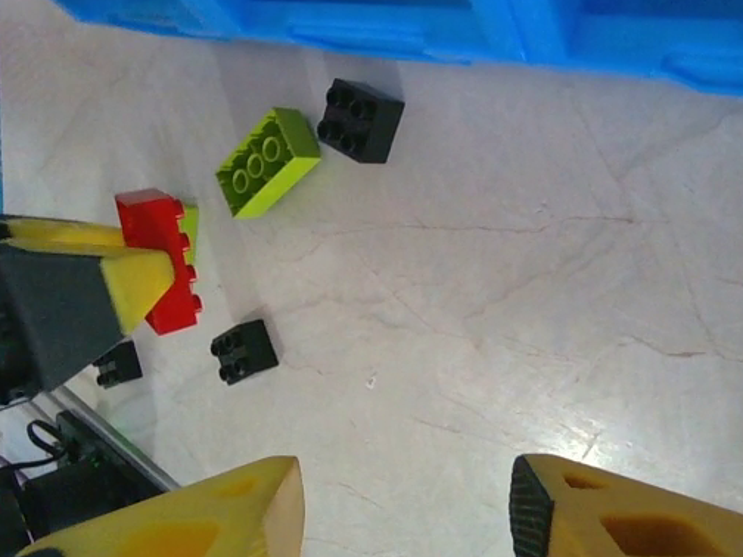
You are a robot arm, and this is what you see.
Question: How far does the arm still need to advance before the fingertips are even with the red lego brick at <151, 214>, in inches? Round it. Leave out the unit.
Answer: 7

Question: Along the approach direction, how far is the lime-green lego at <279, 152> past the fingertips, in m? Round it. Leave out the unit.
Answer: 0.23

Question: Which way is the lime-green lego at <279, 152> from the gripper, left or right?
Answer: left

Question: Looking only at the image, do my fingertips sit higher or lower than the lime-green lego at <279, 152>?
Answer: lower

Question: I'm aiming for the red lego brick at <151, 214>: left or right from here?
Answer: left

